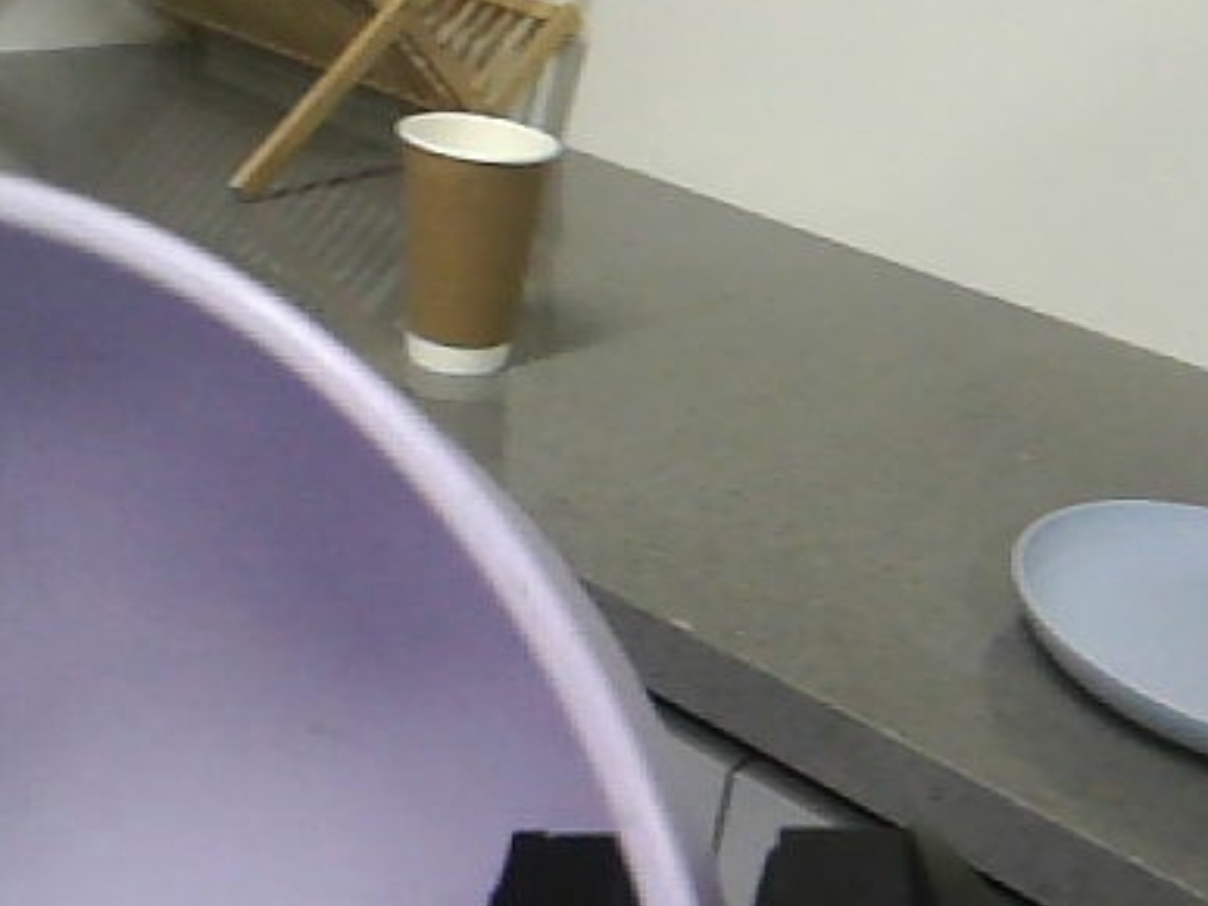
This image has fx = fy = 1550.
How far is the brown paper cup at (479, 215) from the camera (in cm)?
90.7
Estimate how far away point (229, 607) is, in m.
0.147
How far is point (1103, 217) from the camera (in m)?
1.145
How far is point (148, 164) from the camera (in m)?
1.157
